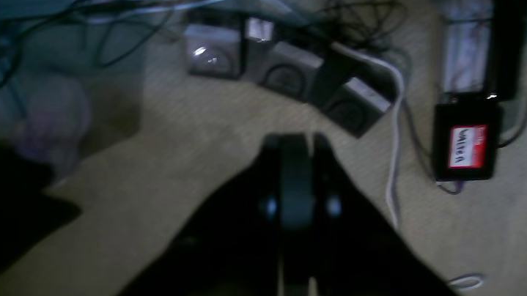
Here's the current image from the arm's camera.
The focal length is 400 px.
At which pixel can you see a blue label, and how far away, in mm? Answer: no blue label in view
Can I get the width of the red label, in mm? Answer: 64mm
